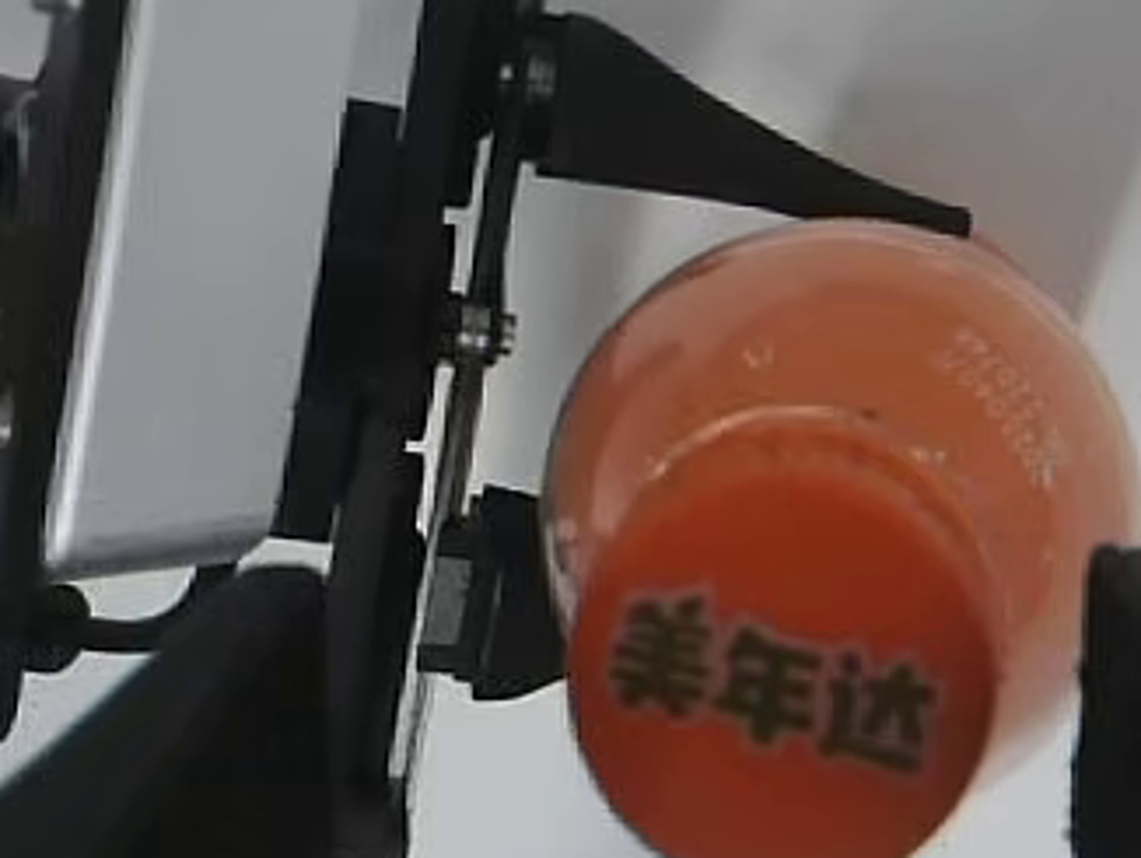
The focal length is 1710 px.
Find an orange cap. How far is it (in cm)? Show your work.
Location: (778, 656)
Edge pixels: (600, 561), (978, 761)
Apparent size = sqrt((978 - 600)^2 + (761 - 561)^2) = 428 px
True size: about 2.8 cm
Depth = focal length * true size / apparent size = 1710 * 2.8 / 428 = 11.2 cm
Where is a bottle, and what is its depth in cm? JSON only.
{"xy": [841, 471], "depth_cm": 11.4}
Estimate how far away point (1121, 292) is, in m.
0.339
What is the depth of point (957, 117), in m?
0.342
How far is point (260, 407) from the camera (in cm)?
17.7
